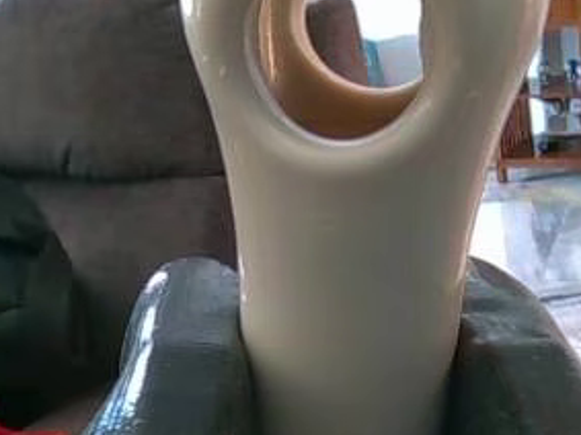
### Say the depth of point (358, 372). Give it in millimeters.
70

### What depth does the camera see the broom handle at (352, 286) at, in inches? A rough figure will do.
3

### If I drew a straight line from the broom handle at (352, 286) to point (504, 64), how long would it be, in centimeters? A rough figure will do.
2

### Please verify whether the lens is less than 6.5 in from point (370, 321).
Yes

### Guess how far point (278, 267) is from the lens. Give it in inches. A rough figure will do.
3

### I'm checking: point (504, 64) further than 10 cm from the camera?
No

